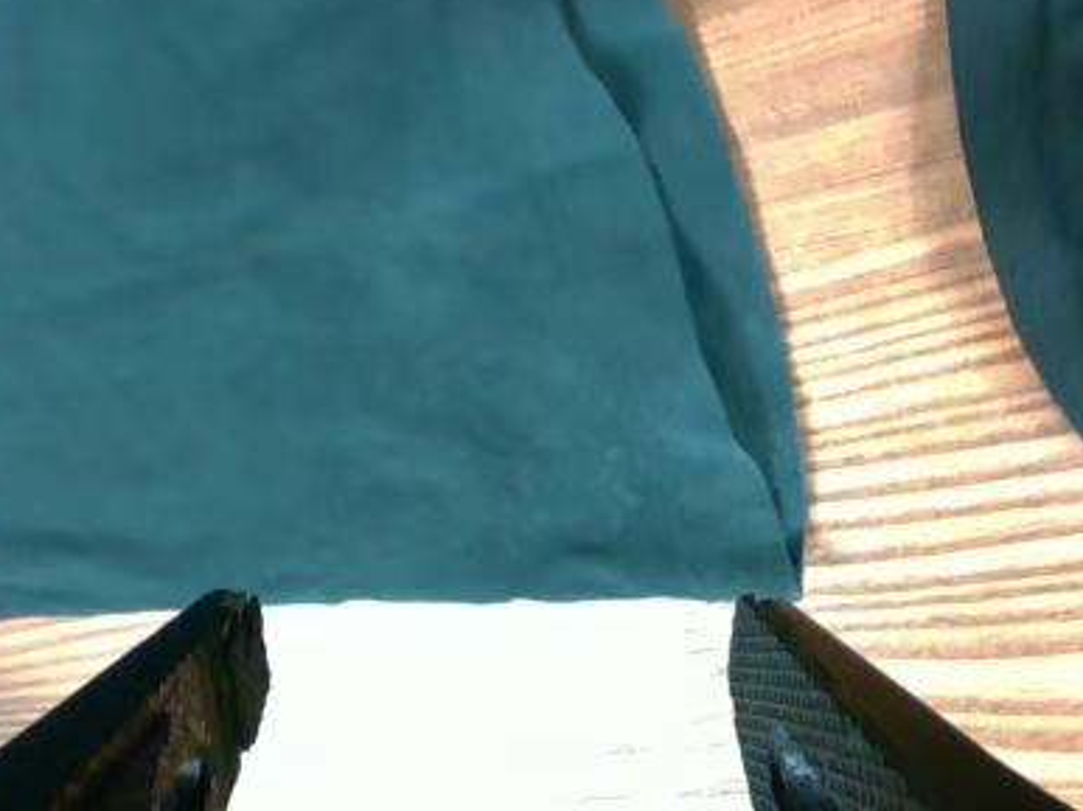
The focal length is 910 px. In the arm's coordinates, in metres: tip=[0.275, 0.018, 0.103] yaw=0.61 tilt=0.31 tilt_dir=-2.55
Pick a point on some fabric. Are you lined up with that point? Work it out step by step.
Fabric: pixel (183, 253)
Going straight down, the gripper lands at: (664, 253)
Offset right in the picture: about -0.126 m
Offset up in the picture: about -0.017 m
Picture right, in the arm's axes = (cos(yaw), sin(yaw)) = (cos(0.61), sin(0.61)) = (0.820, 0.573)
Picture up, in the arm's axes = (-sin(yaw), cos(yaw)) = (-0.573, 0.820)
Move = offset right * picture right + offset up * picture up = -0.126 * (0.820, 0.573) + (-0.017) * (-0.573, 0.820) = (-0.094, -0.086) m
Target = tip + move = (0.275, 0.018) + (-0.094, -0.086) = (0.181, -0.068) m
Length of the move = sqrt((-0.094)^2 + (-0.086)^2) = 0.127 m
Lined up (within 0.02 m)? 0.127 >= 0.02, so no
